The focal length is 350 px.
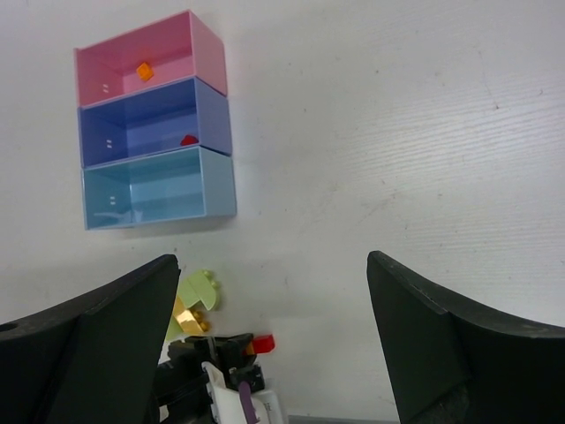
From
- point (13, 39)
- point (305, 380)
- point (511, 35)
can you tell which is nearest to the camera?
point (511, 35)

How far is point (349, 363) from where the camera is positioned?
38.1 centimetres

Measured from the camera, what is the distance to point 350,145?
38.2 cm

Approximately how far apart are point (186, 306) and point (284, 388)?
148 mm

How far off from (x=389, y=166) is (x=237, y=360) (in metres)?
0.24

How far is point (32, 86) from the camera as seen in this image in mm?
549

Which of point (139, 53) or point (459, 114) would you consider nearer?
point (459, 114)

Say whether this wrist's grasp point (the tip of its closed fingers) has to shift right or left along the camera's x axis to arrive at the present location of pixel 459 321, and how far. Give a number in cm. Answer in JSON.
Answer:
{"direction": "right", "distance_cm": 4.3}

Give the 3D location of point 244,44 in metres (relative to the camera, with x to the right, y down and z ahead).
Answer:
(-0.048, -0.208, 0.426)

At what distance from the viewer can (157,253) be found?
466mm

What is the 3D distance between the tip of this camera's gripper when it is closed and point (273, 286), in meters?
0.27

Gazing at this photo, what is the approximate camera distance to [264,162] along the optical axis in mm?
416

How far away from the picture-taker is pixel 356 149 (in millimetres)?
380

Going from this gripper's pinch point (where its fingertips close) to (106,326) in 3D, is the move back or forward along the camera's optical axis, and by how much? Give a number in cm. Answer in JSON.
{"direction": "back", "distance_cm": 5.9}

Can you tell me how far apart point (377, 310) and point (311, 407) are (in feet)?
1.05

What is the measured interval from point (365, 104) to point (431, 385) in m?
0.34

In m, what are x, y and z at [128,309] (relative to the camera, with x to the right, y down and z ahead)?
(-0.046, 0.028, 0.102)

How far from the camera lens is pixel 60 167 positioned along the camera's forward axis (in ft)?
1.73

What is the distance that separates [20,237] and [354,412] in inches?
22.06

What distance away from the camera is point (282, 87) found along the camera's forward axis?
41.0 cm

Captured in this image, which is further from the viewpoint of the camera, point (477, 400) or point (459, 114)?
point (459, 114)

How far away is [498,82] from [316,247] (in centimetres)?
24.6

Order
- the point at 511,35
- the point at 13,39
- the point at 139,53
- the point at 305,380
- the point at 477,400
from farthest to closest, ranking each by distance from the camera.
the point at 13,39 > the point at 139,53 > the point at 305,380 > the point at 511,35 > the point at 477,400

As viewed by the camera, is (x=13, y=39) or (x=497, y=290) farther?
(x=13, y=39)

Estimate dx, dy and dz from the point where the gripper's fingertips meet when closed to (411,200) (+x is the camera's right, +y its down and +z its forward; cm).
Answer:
(13.7, -3.4, 21.2)

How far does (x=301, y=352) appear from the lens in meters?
0.40

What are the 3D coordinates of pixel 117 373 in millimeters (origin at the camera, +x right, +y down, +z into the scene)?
(-46, 44, 96)
